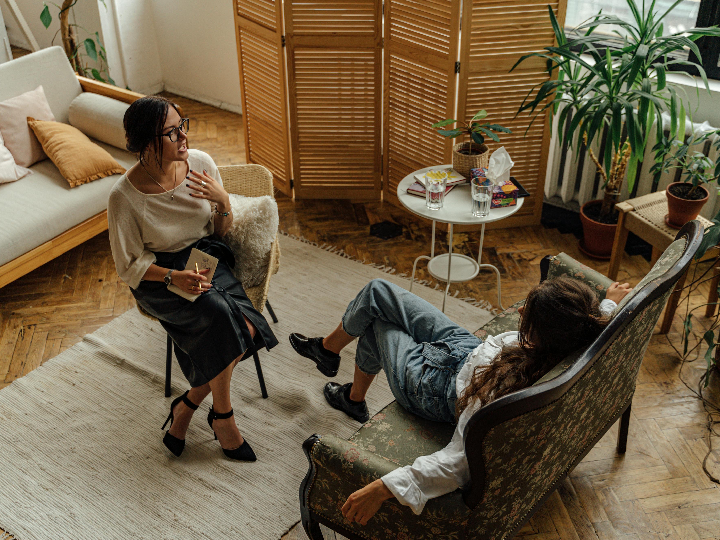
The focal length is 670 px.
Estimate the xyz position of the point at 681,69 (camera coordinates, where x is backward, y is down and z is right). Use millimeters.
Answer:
(-3575, -1068, 1714)

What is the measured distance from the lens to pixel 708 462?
245 cm

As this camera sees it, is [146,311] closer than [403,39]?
Yes

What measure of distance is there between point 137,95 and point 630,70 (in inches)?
99.4

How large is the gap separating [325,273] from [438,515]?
1.97m

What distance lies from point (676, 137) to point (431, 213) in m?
1.28

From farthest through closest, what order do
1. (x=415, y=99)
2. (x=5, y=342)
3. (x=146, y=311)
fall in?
(x=415, y=99) > (x=5, y=342) > (x=146, y=311)

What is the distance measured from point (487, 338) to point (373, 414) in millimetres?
873

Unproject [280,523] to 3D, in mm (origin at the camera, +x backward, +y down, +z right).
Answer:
(-2244, 850, -265)

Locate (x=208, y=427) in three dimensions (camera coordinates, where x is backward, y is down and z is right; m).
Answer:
(-2.61, 0.62, -0.59)

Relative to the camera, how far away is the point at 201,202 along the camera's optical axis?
2502mm

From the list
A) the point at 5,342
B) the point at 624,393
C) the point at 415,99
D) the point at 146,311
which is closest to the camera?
the point at 624,393

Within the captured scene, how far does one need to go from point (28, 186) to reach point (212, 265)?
1.53m

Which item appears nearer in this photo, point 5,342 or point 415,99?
point 5,342

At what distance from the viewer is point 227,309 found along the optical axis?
7.74 ft

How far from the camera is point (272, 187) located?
2.85 m

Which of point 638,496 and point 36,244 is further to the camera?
point 36,244

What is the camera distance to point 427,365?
2021mm

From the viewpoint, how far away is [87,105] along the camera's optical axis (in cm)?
372

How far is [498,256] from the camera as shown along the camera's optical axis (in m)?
3.61

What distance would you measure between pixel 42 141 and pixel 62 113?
0.36m

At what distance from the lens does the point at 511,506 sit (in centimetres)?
172

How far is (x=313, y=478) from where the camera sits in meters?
1.86
